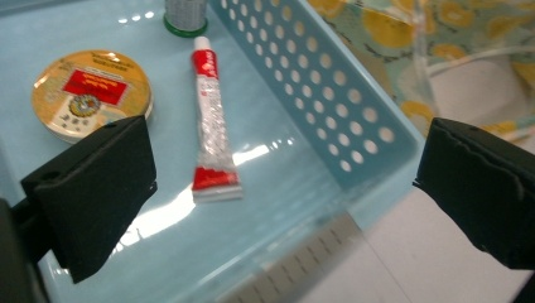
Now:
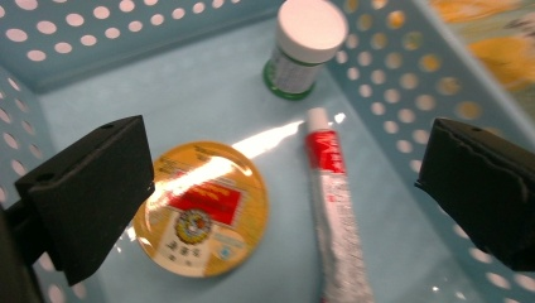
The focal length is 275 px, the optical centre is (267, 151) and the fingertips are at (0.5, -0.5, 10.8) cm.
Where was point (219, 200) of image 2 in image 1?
[108, 89]
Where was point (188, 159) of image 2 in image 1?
[85, 61]
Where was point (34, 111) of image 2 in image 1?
out of view
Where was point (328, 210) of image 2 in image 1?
[201, 101]
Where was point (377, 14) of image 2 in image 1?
out of view
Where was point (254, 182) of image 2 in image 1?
[138, 77]
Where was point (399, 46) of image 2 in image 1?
out of view
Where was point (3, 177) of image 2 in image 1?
out of view
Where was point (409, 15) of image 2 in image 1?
out of view
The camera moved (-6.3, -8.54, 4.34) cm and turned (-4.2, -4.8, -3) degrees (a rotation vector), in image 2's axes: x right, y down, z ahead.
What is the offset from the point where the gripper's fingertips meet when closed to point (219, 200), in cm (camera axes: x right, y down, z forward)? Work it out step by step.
Same point in image 1: (108, 89)
Lens distortion: small
With the camera's turn undone = (108, 89) rotated by (4.2, 4.8, 3) degrees = (138, 63)
Parallax in y = 63 - 200 = -137 px
Pixels from centre = 63 - 151 = -88 px
Depth = (focal length × move down - pixels from centre × move ahead) / parallax = (275 × (-8.54) - (-88) × 4.34) / (-137) = (-2348.5 - (-381.92)) / (-137) = -1966.58 / (-137) = 14.4 cm
Right of the camera = (x - centre x) × depth / focal length = (219 - 267) × 14.4 / 275 = -2.5 cm
Down from the camera = (y - centre y) × depth / focal length = (200 - 151) × 14.4 / 275 = 2.6 cm
Offset = (right, down, depth) - fingertips = (-2.5, 2.6, 14.4) - (0.5, -0.5, 10.8) = (-3.0, 3.1, 3.6) cm
Between the fingers? no
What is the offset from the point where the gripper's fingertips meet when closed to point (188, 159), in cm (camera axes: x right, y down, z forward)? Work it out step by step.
Same point in image 1: (85, 61)
Lens distortion: small
With the camera's turn undone = (85, 61) rotated by (4.2, 4.8, 3) degrees = (117, 34)
Parallax in y = 34 - 159 = -125 px
Pixels from centre = 34 - 151 = -117 px
Depth = (focal length × move down - pixels from centre × move ahead) / parallax = (275 × (-8.54) - (-117) × 4.34) / (-125) = (-2348.5 - (-507.78)) / (-125) = -1840.72 / (-125) = 14.7 cm
Right of the camera = (x - centre x) × depth / focal length = (188 - 267) × 14.7 / 275 = -4.2 cm
Down from the camera = (y - centre y) × depth / focal length = (159 - 151) × 14.7 / 275 = 0.4 cm
Offset = (right, down, depth) - fingertips = (-4.2, 0.4, 14.7) - (0.5, -0.5, 10.8) = (-4.7, 0.9, 3.9) cm
Between the fingers? no
